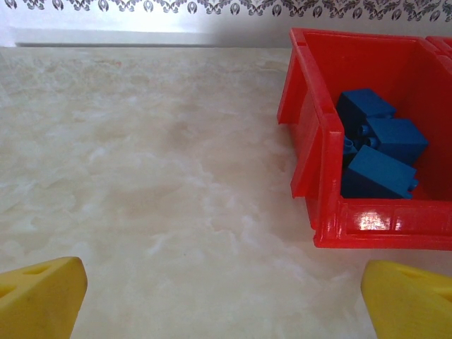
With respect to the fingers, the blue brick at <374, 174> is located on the right.
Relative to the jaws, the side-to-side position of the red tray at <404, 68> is 164 mm right.
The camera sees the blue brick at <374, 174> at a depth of 186 mm.
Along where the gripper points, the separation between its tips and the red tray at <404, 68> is 197 mm.
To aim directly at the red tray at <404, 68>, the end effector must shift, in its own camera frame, up.
